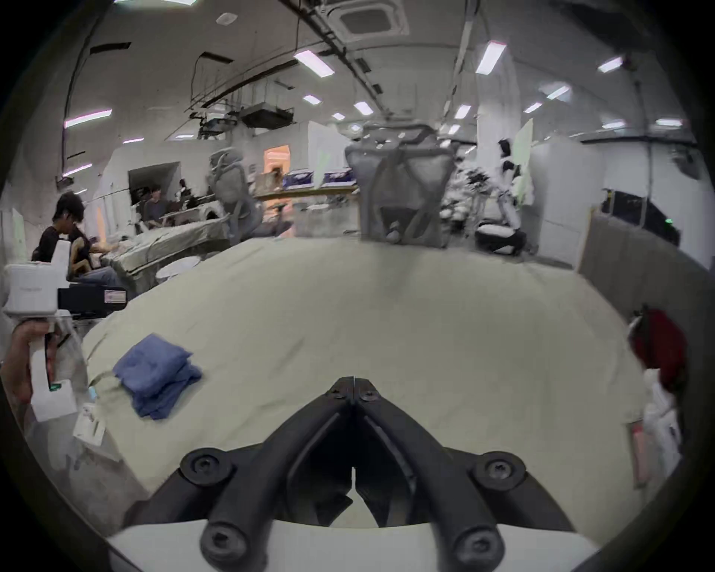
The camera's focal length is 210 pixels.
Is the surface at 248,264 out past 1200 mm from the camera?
No.
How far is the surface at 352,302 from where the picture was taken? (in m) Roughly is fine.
Roughly 0.56 m from the viewpoint.
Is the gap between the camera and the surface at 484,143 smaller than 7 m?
Yes.
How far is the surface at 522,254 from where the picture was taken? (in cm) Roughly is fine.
I'd say 243 cm.
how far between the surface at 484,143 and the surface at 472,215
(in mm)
Around 2474 mm.
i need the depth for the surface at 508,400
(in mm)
Roughly 269 mm from the viewpoint.
